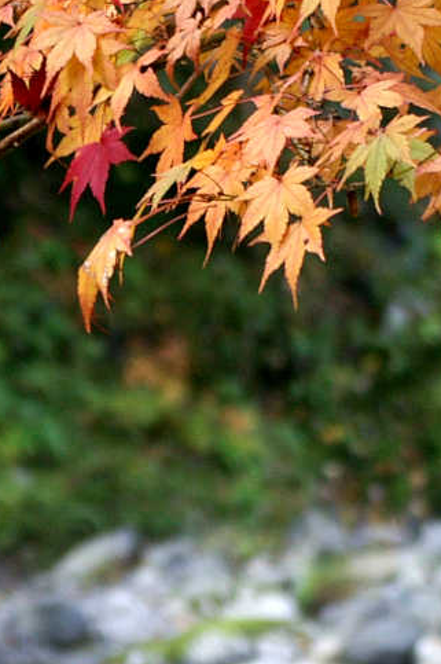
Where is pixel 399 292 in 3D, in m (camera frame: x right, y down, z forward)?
(1.14, -0.25, 19.72)

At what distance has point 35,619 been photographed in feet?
48.1

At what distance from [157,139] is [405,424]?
605 inches

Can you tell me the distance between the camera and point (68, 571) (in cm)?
1628

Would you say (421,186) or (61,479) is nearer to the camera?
(421,186)

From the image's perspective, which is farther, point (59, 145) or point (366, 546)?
point (366, 546)

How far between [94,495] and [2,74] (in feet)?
44.2

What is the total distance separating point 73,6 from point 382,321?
52.7 feet

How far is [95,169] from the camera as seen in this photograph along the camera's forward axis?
3650 mm

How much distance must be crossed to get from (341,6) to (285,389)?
51.7ft

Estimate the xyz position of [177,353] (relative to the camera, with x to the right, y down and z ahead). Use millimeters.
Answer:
(-260, 134, 18926)

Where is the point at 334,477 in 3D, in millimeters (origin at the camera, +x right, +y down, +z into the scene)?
(691, 881, 18716)

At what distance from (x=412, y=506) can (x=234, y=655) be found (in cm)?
486

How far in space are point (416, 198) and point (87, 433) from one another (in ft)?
47.2

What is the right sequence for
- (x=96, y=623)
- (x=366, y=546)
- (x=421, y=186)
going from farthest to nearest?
(x=366, y=546) > (x=96, y=623) > (x=421, y=186)

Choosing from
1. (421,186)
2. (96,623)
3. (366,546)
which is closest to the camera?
(421,186)

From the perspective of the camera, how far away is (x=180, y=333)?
19043 millimetres

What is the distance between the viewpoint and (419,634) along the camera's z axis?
44.8 ft

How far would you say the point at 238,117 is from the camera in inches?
400

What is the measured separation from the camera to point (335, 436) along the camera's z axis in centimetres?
1895

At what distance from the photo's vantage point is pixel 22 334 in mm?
18258

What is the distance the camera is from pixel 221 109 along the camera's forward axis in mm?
3670
